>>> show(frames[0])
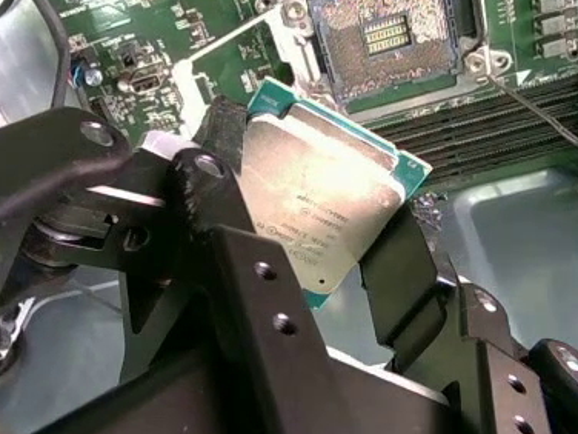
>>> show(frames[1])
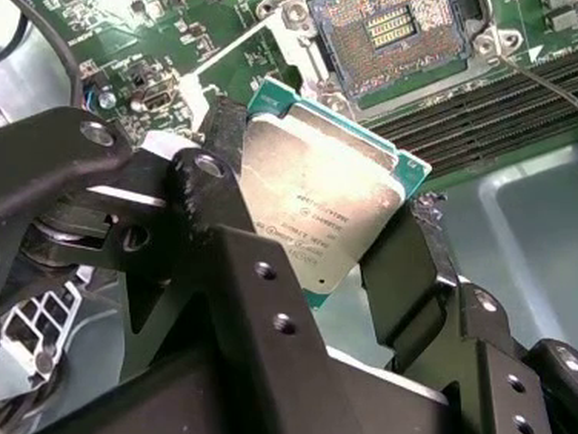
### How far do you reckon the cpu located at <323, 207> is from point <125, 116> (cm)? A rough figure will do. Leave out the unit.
18

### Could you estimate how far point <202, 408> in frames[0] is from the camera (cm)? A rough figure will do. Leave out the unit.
7

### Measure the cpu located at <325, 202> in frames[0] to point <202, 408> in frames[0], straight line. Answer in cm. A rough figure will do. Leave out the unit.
8

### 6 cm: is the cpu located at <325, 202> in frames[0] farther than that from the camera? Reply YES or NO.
YES

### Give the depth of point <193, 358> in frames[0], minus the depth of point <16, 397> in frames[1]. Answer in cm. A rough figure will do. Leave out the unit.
-22

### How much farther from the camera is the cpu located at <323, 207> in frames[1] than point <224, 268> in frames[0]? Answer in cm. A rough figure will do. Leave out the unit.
6

